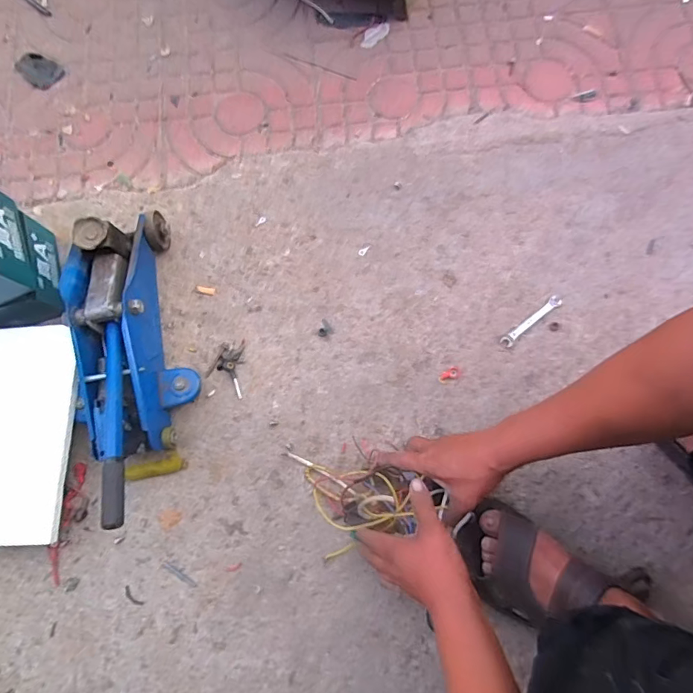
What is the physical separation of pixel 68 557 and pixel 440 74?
1.031 metres

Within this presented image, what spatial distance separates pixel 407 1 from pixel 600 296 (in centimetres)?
67.5

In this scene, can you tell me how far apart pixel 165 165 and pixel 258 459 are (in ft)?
1.852

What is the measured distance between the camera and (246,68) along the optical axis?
85.4 centimetres

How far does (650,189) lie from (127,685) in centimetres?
108.6

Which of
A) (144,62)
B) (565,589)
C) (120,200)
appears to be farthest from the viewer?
(144,62)

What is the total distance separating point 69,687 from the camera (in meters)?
0.579

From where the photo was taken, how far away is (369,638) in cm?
57.7

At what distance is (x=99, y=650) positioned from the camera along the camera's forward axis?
0.592m

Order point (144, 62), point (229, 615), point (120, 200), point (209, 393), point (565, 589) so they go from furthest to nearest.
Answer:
point (144, 62)
point (120, 200)
point (209, 393)
point (229, 615)
point (565, 589)

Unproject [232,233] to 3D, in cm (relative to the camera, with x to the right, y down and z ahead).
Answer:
(-19.0, -19.0, 73.6)

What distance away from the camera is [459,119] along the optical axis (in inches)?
31.79

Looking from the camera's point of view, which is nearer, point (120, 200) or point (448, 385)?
point (448, 385)

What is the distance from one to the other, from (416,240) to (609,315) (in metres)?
0.329

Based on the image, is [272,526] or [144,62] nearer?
[272,526]

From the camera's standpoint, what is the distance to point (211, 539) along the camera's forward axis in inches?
24.73

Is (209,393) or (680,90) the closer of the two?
(209,393)

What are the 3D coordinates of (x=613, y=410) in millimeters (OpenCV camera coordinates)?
(229, 54, 376)

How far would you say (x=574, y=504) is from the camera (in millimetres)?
622

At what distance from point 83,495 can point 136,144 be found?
63.1cm

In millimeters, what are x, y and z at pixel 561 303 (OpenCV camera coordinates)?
(342, -69, 695)

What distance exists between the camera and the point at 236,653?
583mm

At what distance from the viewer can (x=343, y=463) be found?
0.652m
